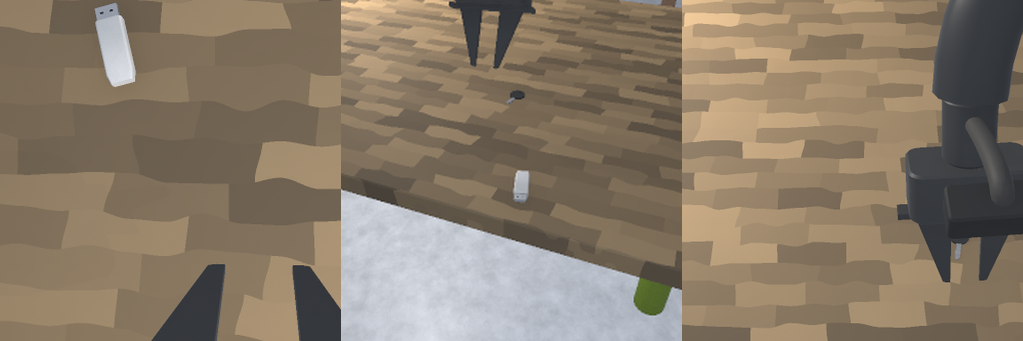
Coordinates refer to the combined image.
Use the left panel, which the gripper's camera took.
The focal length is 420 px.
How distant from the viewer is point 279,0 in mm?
253

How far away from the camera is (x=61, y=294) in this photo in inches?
10.57

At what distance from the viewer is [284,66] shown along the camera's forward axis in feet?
0.812

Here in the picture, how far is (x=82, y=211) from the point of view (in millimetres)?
271

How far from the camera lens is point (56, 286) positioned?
0.886 ft

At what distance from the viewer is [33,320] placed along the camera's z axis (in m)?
0.271

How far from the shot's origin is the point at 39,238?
0.277m

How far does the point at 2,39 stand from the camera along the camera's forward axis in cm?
29.9
